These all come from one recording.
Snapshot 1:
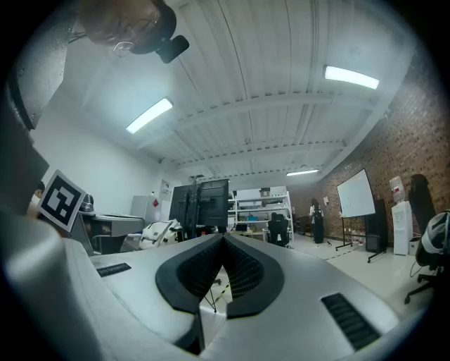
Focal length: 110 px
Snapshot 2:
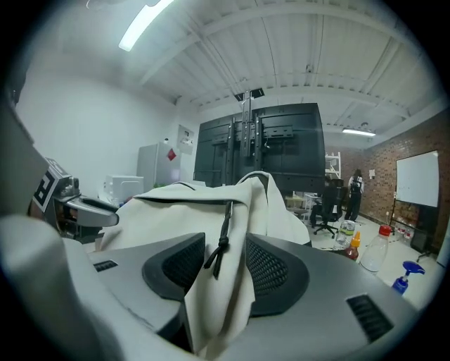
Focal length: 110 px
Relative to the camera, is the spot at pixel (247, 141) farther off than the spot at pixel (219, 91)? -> No.
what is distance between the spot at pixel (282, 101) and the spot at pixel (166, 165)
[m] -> About 2.92 meters, straight-line.
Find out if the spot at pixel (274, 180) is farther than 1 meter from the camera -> No.
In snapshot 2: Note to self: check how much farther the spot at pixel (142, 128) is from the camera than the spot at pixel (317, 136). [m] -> Roughly 1.00 meters farther from the camera.
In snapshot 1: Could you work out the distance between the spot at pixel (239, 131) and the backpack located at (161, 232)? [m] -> Around 2.43 meters, point to point.
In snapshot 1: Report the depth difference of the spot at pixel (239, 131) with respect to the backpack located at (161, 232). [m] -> Depth difference is 1.53 meters.
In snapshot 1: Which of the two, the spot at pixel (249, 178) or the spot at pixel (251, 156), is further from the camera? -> Looks like the spot at pixel (249, 178).
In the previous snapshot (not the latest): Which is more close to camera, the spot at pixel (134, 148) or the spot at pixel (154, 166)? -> That would be the spot at pixel (134, 148).
